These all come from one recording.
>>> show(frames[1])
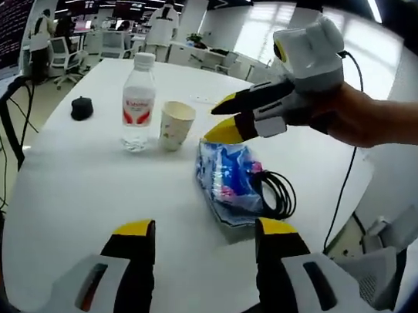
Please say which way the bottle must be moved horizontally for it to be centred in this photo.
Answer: right
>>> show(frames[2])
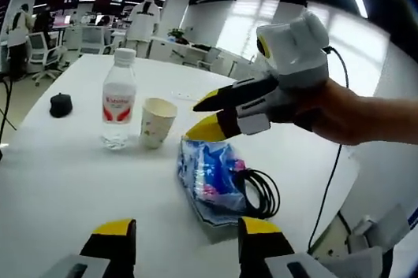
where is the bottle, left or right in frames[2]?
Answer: left
